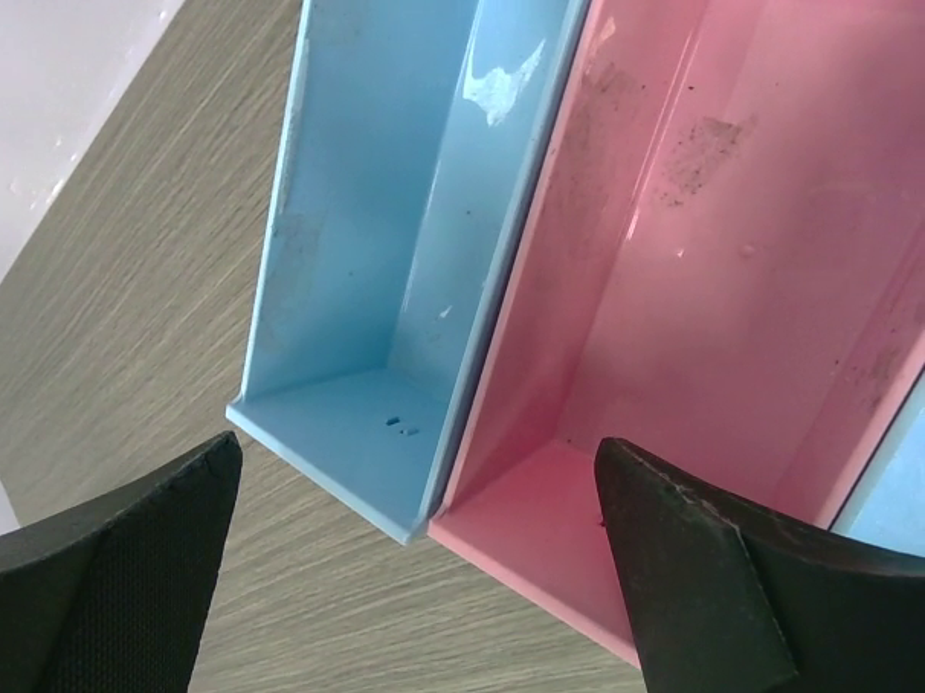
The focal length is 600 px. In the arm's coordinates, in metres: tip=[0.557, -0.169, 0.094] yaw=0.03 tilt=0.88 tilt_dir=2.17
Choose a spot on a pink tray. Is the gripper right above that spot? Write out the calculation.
Pink tray: pixel (716, 298)
Going straight down, the gripper lands at: (536, 392)
Gap right in the image ≈ 0.056 m
Gap up in the image ≈ 0.034 m
Image right, in the arm's axes = (cos(yaw), sin(yaw)) = (cos(0.03), sin(0.03)) = (1.000, 0.030)
Image up, in the arm's axes = (-sin(yaw), cos(yaw)) = (-0.030, 1.000)
Move = gap right × image right + gap up × image up = 0.056 × (1.000, 0.030) + 0.034 × (-0.030, 1.000) = (0.055, 0.036) m
Target = tip + move = (0.557, -0.169) + (0.055, 0.036) = (0.612, -0.133) m
Distance to move = √(0.055² + 0.036²) = 0.066 m
Lined up (within 0.02 m)? 0.066 ≥ 0.02, so no
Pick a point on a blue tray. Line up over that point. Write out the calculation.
Blue tray: pixel (425, 99)
Going straight down, the gripper lands at: (536, 392)
Gap right in the image ≈ -0.029 m
Gap up in the image ≈ 0.094 m
Image right, in the arm's axes = (cos(yaw), sin(yaw)) = (cos(0.03), sin(0.03)) = (1.000, 0.030)
Image up, in the arm's axes = (-sin(yaw), cos(yaw)) = (-0.030, 1.000)
Move = gap right × image right + gap up × image up = -0.029 × (1.000, 0.030) + 0.094 × (-0.030, 1.000) = (-0.032, 0.093) m
Target = tip + move = (0.557, -0.169) + (-0.032, 0.093) = (0.525, -0.076) m
Distance to move = √((-0.032)² + 0.093²) = 0.098 m
Lined up already (within 0.02 m)? 0.098 ≥ 0.02, so no
